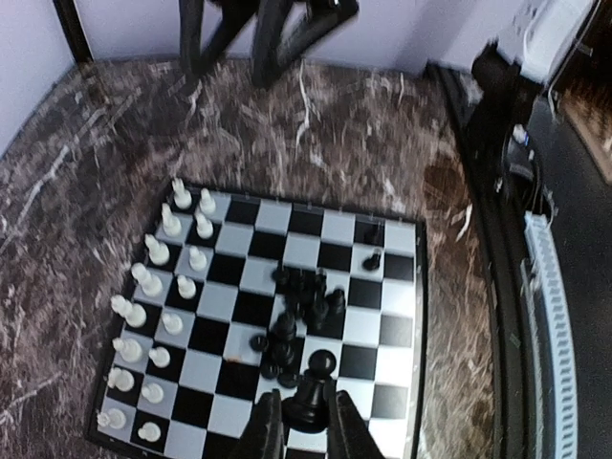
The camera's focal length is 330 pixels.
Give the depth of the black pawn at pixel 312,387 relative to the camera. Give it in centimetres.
I'd say 8.6 cm.
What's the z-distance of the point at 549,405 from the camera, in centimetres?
Roughly 24.1 cm.
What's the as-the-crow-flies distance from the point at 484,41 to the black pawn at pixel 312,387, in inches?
Around 26.1 in.
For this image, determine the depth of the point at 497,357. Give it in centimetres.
Depth: 27.4 cm.
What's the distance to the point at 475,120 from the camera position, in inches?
The depth is 15.2 in.
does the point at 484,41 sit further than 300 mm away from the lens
Yes
